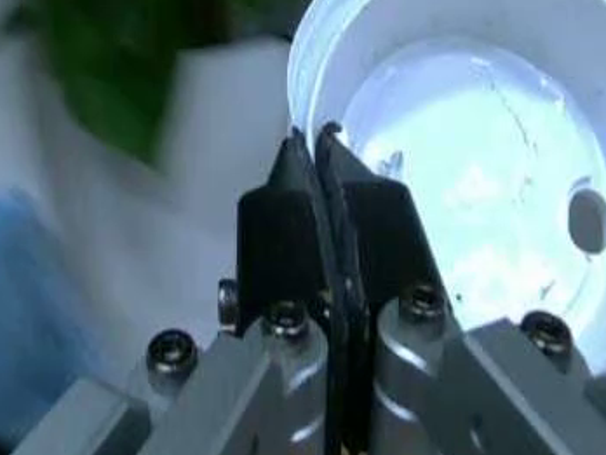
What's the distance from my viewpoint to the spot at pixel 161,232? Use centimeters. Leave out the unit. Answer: 62.2
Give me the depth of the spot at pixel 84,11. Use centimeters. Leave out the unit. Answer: 46.4
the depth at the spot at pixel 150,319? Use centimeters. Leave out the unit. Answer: 64.9
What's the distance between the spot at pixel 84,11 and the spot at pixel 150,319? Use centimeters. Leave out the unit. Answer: 28.8
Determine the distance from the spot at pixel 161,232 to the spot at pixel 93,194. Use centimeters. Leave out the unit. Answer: 8.2
